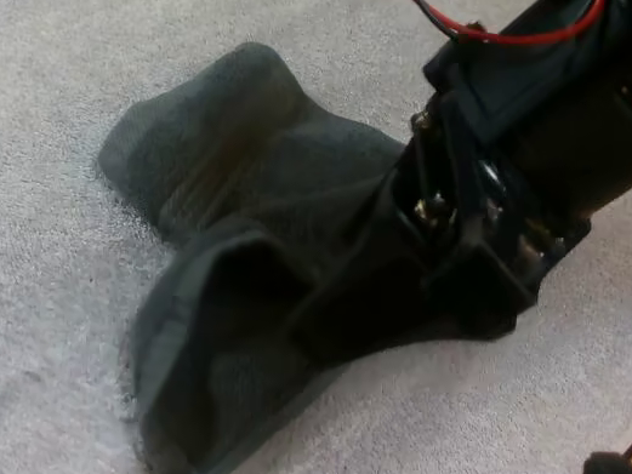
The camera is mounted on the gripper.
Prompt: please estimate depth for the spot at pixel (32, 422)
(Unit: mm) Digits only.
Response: 326

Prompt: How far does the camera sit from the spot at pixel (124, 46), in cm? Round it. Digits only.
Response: 43

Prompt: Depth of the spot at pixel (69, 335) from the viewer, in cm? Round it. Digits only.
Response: 35

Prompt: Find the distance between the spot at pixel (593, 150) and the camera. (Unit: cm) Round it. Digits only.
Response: 19

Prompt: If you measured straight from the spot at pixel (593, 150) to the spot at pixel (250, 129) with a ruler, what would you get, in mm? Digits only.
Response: 255

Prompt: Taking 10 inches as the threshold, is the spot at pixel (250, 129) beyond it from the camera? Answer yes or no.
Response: yes

